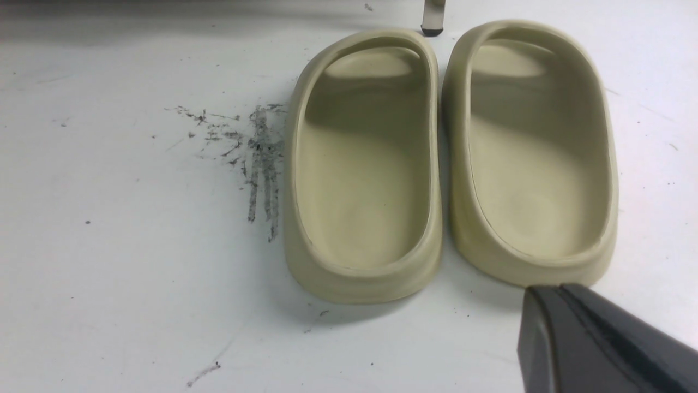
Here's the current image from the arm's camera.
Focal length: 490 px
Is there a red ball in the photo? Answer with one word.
No
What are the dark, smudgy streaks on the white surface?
They look like scuff marks or dirt.
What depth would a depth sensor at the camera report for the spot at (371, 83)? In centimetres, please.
34.6 centimetres from the camera.
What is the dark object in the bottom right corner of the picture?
It appears to be part of the gripper holding or carrying the camera.
